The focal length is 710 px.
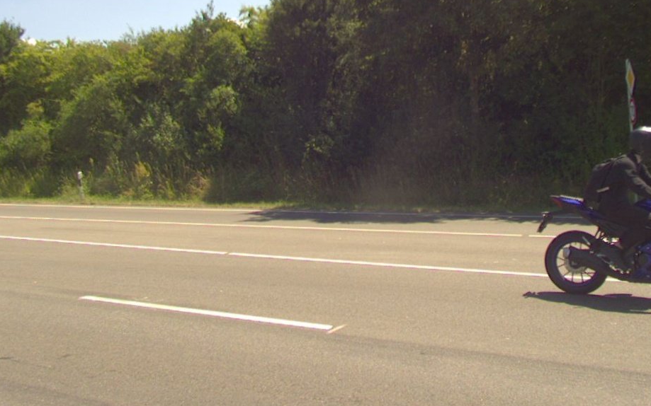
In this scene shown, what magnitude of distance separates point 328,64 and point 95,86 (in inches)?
643

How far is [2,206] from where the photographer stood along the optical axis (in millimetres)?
25750

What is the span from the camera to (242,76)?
1034 inches

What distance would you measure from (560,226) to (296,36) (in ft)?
55.0

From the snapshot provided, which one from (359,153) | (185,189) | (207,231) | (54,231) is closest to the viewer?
(207,231)

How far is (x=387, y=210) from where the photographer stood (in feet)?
61.6

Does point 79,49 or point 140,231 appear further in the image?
point 79,49

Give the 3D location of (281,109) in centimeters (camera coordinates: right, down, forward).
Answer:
(-148, -309, 2384)

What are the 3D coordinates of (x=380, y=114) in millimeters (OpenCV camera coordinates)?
(1737, -2694, 22007)

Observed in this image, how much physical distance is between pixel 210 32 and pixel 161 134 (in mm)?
4703

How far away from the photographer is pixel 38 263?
10.5 m

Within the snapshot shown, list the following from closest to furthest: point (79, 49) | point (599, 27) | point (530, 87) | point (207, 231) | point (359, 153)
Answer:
point (207, 231) → point (599, 27) → point (530, 87) → point (359, 153) → point (79, 49)

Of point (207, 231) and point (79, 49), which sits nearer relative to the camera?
point (207, 231)

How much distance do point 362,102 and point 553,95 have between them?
6.48m

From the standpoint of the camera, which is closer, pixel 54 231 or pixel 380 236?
pixel 380 236

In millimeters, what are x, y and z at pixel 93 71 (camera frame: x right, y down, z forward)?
(-11257, -6243, 33795)

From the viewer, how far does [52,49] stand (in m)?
34.6

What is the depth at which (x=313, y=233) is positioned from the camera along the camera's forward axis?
1403cm

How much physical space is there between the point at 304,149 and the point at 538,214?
15.1 metres

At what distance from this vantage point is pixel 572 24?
17685 mm

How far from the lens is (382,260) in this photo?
1004 centimetres

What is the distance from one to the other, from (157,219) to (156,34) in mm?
15144

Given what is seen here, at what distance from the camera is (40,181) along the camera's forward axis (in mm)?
29386
